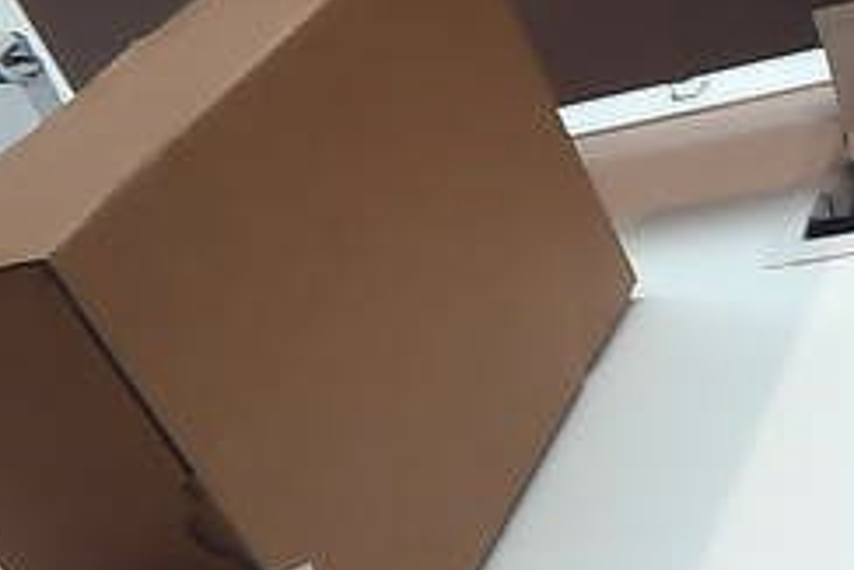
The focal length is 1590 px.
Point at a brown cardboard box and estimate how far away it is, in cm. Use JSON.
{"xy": [278, 309], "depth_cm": 43.7}
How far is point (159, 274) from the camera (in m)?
0.40
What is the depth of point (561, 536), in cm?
51.1
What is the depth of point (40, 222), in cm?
39.7
